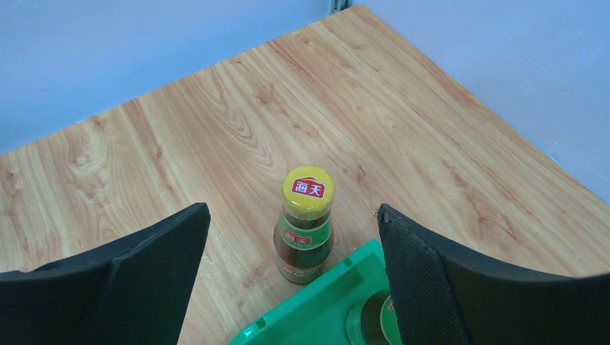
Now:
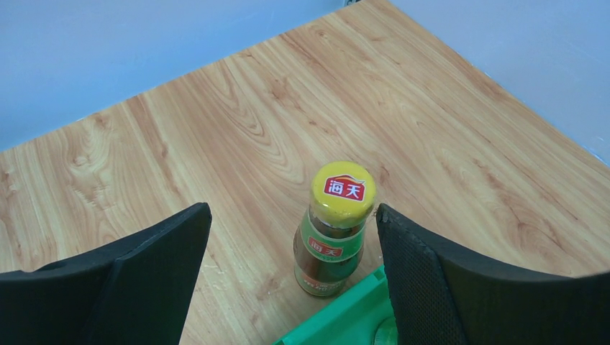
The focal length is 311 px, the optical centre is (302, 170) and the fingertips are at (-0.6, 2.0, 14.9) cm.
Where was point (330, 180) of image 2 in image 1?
[297, 181]
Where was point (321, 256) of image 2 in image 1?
[294, 245]
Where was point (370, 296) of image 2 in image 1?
[342, 281]
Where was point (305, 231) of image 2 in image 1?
[280, 223]
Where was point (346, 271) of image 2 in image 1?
[318, 258]
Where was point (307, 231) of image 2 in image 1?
[282, 223]
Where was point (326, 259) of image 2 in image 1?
[299, 247]
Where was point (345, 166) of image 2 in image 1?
[310, 169]
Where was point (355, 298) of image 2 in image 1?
[327, 282]
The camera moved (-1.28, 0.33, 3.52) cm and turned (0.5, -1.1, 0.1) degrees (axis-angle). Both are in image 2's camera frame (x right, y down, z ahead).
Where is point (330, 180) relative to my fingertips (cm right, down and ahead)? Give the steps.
Match in image 1: (297, 181)
Lens distortion: small
Corrected for the turn = (297, 181) rotated by (-0.5, 1.1, -0.1) degrees = (303, 184)
Parallax in x = 303 - 330 = -27 px
Pixels from centre = 303 - 302 = 1 px
Depth = (focal length × move right - pixels from centre × move ahead) / parallax = (311 × (-1.28) - 1 × 3.52) / (-27) = (-398.08 - 3.52) / (-27) = -401.6 / (-27) = 14.9 cm
Right of the camera = (x - centre x) × depth / focal length = (330 - 302) × 14.9 / 311 = 1.3 cm
Down from the camera = (y - centre y) × depth / focal length = (180 - 170) × 14.9 / 311 = 0.5 cm
Offset = (right, down, depth) - fingertips = (1.3, 0.5, 14.9) - (-0.6, 2.0, 14.9) = (1.9, -1.5, 0.0) cm
Would closing now pinch that exact spot? maybe
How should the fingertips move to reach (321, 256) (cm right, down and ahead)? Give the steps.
Match in image 1: (294, 245)
Lens distortion: small
Corrected for the turn = (294, 245) rotated by (-0.5, 1.1, -0.1) degrees = (300, 248)
Parallax in x = 300 - 321 = -21 px
Pixels from centre = 300 - 302 = -2 px
Depth = (focal length × move right - pixels from centre × move ahead) / parallax = (311 × (-1.28) - (-2) × 3.52) / (-21) = (-398.08 - (-7.04)) / (-21) = -391.04 / (-21) = 18.6 cm
Right of the camera = (x - centre x) × depth / focal length = (321 - 302) × 18.6 / 311 = 1.1 cm
Down from the camera = (y - centre y) × depth / focal length = (256 - 170) × 18.6 / 311 = 5.1 cm
Offset = (right, down, depth) - fingertips = (1.1, 5.1, 18.6) - (-0.6, 2.0, 14.9) = (1.7, 3.1, 3.7) cm
Would closing now pinch that exact spot? no
